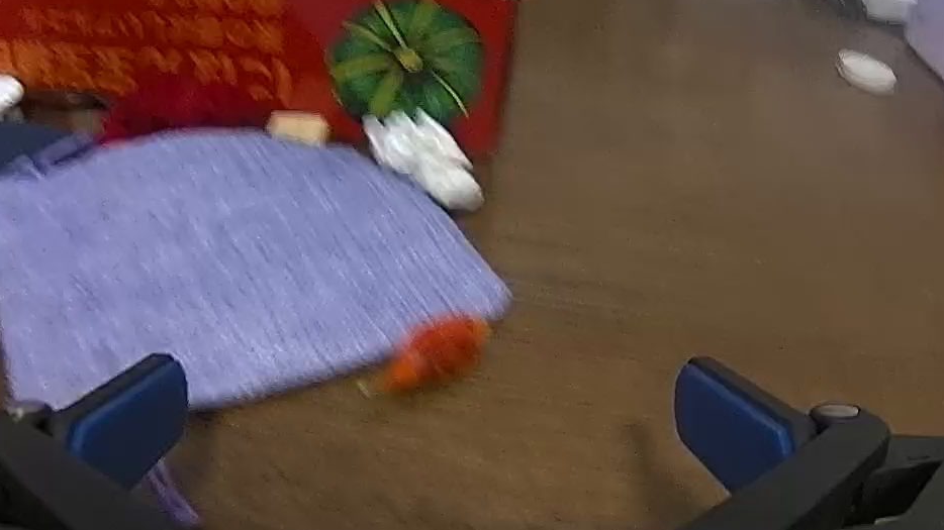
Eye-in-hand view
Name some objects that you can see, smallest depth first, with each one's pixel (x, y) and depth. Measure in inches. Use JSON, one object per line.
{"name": "small orange object", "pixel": [443, 348], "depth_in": 8.0}
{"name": "crumpled white tissue", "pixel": [418, 148], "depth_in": 10.5}

